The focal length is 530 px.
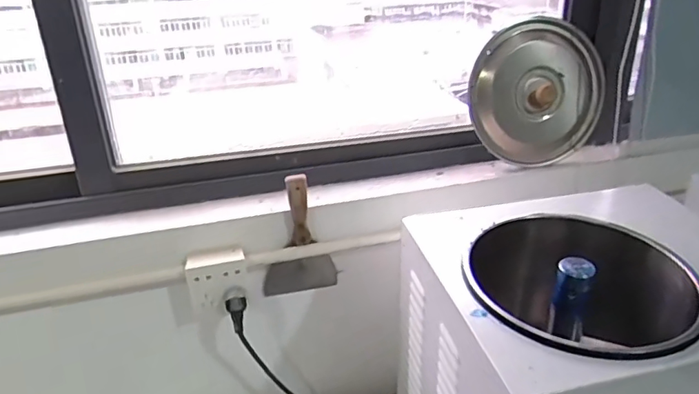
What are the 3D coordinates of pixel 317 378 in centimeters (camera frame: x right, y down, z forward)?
(-6.2, 35.1, 103.6)

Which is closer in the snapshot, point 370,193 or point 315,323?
point 370,193

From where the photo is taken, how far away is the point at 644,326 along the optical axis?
0.696 m

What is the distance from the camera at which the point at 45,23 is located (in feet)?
2.314

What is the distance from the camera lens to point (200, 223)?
2.765 feet

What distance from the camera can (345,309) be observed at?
1011mm

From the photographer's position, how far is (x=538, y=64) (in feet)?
3.070

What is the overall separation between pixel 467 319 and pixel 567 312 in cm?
15.3

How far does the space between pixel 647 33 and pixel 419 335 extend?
0.705 metres

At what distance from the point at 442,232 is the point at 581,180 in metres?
0.474

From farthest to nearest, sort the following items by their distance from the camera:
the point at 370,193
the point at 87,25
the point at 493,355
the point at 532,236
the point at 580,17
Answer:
the point at 580,17, the point at 370,193, the point at 87,25, the point at 532,236, the point at 493,355

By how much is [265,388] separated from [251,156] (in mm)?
429

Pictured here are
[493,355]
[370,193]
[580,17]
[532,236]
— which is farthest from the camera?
[580,17]

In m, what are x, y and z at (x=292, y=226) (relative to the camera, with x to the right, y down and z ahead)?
(-0.089, 0.046, 0.834)

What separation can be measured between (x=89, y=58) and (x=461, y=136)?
0.607 m

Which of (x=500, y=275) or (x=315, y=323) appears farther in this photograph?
(x=315, y=323)

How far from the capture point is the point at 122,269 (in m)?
0.839

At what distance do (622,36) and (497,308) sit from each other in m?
0.613

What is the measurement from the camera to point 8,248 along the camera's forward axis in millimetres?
803

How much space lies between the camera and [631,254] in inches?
27.29

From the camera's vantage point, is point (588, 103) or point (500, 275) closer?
point (500, 275)

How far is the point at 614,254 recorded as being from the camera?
2.328 feet

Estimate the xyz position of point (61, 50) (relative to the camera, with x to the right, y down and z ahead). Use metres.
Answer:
(-0.397, -0.201, 0.730)
